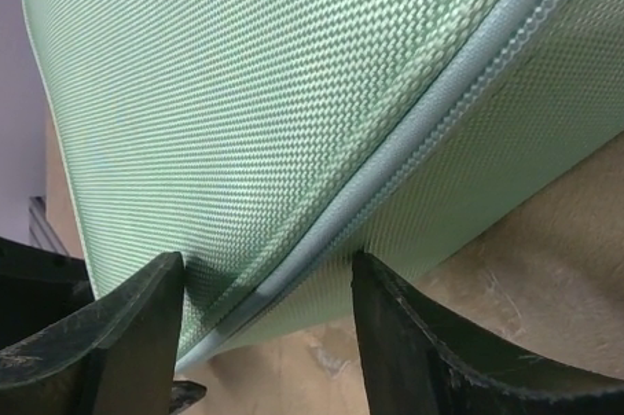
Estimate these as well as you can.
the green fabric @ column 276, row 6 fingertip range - 7 cm
